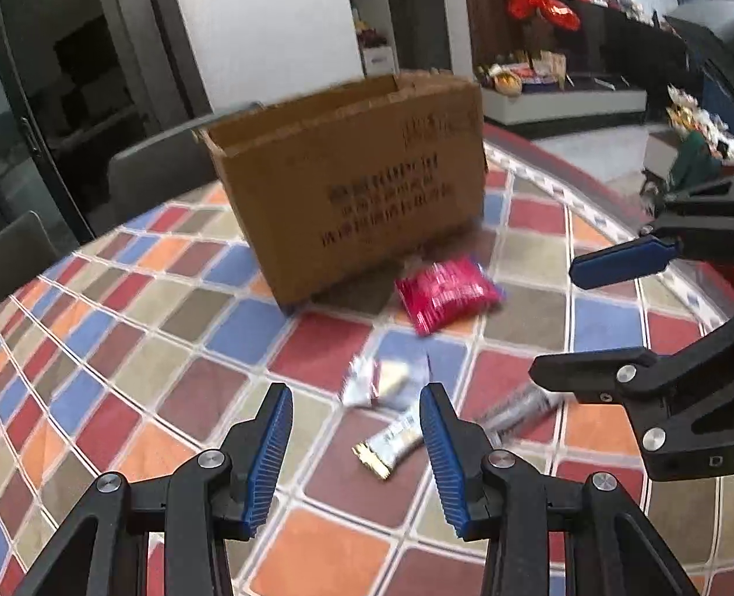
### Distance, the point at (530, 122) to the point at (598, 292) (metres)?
2.292 m

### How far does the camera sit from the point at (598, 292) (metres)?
0.273 m

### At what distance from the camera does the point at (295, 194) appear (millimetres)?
245 mm

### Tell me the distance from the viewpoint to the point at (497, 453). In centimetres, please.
8.0 cm

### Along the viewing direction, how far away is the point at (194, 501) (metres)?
0.061 m

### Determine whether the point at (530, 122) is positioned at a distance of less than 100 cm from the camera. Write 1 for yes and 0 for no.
0

